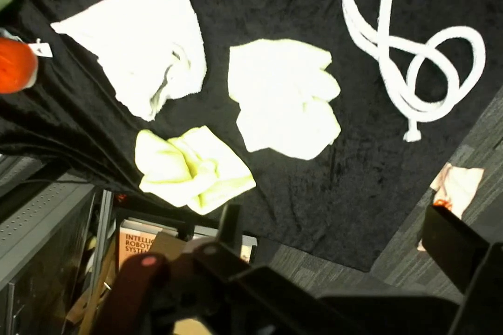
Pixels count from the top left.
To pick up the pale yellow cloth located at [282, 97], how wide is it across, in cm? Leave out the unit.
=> 15.2
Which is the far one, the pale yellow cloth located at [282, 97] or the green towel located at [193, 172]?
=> green towel
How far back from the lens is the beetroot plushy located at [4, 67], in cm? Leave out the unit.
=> 47.2
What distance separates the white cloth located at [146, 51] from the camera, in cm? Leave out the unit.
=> 47.9
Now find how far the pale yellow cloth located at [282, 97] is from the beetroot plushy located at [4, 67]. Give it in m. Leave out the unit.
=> 0.386
